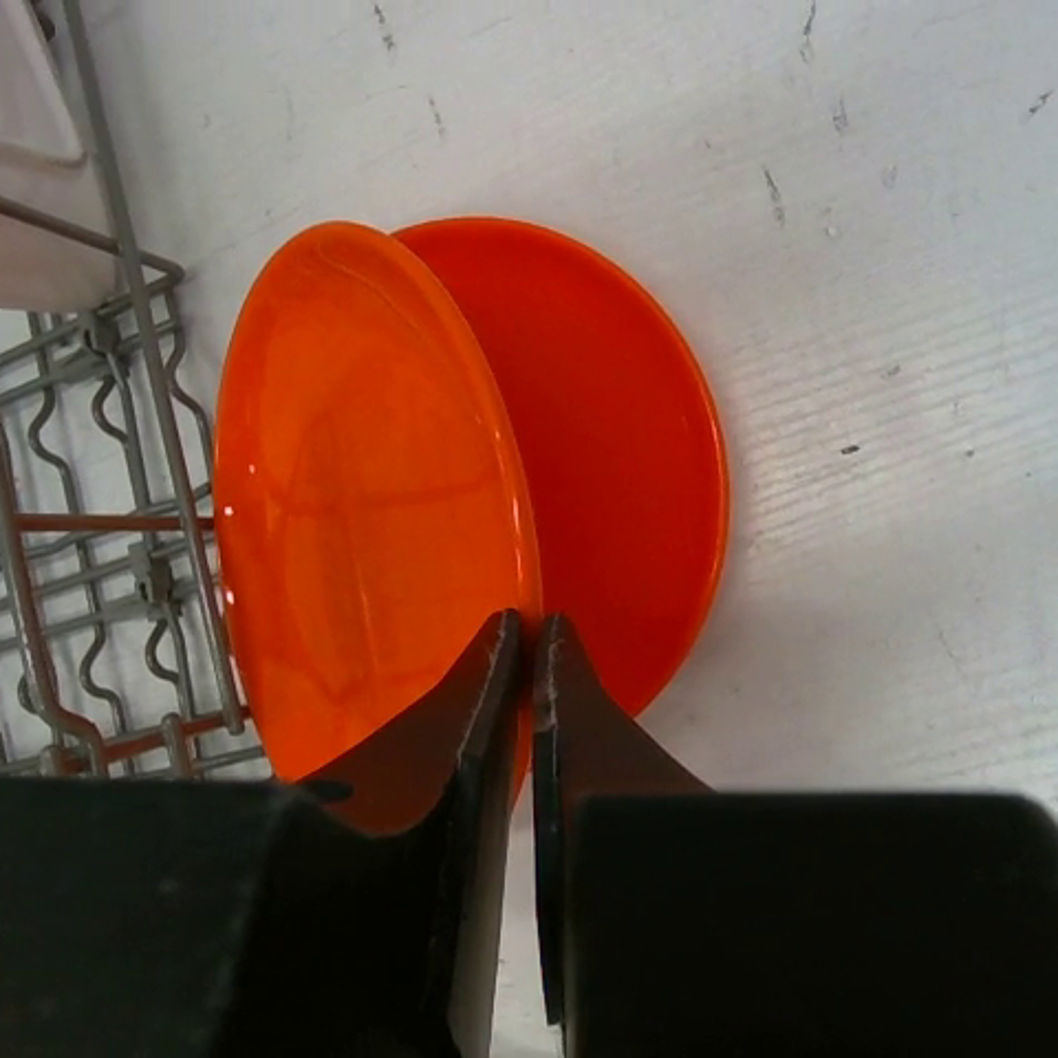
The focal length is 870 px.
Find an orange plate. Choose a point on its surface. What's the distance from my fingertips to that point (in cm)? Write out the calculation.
Where the fingertips would meet: at (530, 638), depth ≈ 14.9 cm
Orange plate: at (602, 386), depth ≈ 23.5 cm
Ahead = object depth − fingertip depth = 23.5 − 14.9 = 8.6 cm
Right of the fingertips ≈ 1.6 cm
Down from the fingertips ≈ -5.9 cm
Straight-line distance = √(ahead² + right² + down²) = √(8.6² + 1.6² + (-5.9)²) = 10.6 cm
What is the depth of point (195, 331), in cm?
28.2
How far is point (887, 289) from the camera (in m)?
0.22
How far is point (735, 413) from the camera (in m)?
0.23
